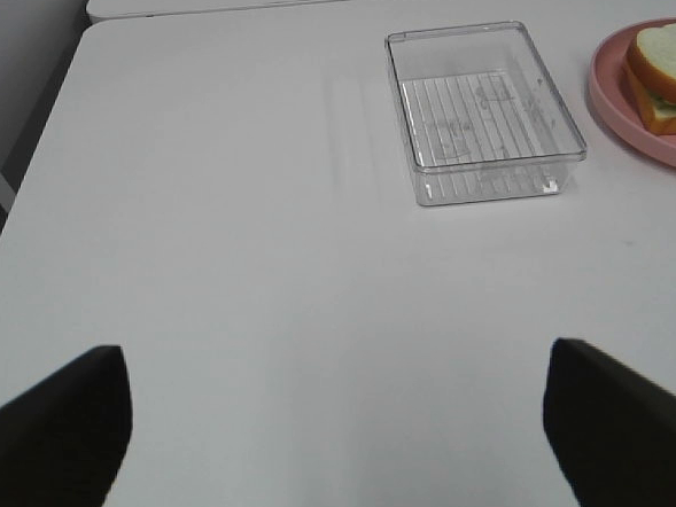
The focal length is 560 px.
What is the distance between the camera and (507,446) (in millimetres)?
344

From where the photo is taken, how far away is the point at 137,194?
49.0 centimetres

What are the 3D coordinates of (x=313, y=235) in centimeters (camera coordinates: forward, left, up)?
(45.4, 1.9, 1.4)

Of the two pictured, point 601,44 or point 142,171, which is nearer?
point 142,171

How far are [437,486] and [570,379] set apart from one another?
0.247 meters

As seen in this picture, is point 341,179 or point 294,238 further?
point 341,179

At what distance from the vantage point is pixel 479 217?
1.506 ft

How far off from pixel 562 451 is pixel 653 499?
0.094 ft

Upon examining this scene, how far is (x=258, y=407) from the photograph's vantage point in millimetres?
366

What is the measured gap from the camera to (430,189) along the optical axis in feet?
1.488

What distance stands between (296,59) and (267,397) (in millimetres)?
382

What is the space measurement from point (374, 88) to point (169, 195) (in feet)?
0.757

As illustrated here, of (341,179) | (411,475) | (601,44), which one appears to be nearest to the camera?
(411,475)

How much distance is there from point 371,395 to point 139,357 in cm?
16.1

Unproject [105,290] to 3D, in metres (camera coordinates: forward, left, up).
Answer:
(0.429, 0.175, -0.028)

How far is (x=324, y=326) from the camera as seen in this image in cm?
40.1

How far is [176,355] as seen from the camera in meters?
0.392

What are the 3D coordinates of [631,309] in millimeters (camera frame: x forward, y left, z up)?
(400, -205, -39)

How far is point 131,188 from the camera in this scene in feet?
1.621

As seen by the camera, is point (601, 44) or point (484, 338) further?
point (601, 44)

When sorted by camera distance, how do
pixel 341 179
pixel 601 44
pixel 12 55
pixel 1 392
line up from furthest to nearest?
pixel 12 55 > pixel 601 44 > pixel 341 179 > pixel 1 392

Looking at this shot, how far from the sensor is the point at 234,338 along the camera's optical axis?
398 mm

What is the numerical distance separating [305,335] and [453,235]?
14.4 centimetres
